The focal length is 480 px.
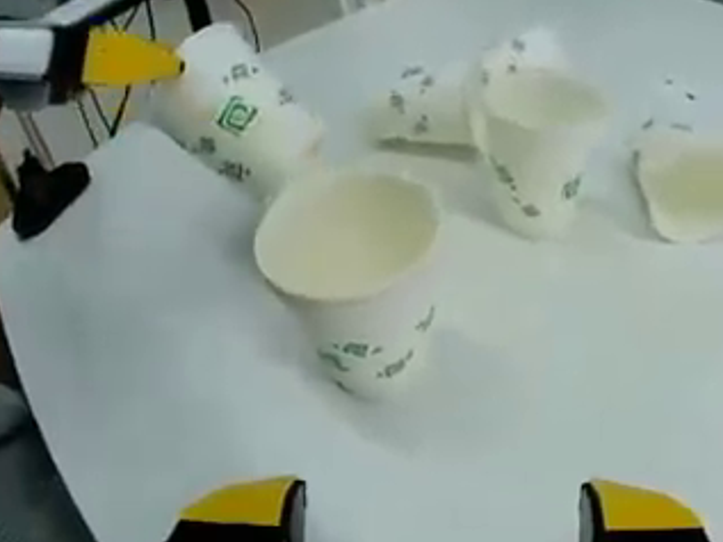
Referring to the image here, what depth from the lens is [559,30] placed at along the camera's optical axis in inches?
21.42

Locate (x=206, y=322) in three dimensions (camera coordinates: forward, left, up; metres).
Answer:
(0.280, 0.095, -0.031)

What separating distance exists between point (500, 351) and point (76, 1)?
76.8 centimetres

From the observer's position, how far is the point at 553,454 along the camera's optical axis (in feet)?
0.628

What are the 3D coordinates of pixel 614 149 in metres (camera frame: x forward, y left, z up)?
(0.339, -0.203, 0.099)

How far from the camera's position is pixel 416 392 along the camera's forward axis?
0.227m

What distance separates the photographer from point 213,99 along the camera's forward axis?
22.1 centimetres

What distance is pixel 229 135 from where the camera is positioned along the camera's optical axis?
0.230 meters

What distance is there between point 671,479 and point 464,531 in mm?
98

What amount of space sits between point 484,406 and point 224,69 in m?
0.210

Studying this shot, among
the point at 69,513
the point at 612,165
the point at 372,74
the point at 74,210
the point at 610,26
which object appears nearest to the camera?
the point at 69,513

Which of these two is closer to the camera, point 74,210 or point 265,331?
point 265,331

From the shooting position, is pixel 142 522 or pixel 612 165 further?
pixel 612 165

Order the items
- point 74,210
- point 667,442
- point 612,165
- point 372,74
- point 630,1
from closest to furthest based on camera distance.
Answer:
point 667,442, point 612,165, point 74,210, point 372,74, point 630,1

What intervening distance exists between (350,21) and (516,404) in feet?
2.044

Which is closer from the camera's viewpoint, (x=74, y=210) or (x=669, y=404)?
(x=669, y=404)

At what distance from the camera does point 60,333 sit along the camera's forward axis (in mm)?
293

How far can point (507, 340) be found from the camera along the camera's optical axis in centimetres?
23.8

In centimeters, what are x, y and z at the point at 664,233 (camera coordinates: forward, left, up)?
(26.2, -19.4, 2.3)

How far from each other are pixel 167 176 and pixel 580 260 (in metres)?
0.348

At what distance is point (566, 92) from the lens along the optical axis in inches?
9.94

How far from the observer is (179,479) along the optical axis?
0.211 meters

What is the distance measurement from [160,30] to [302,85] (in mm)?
3696
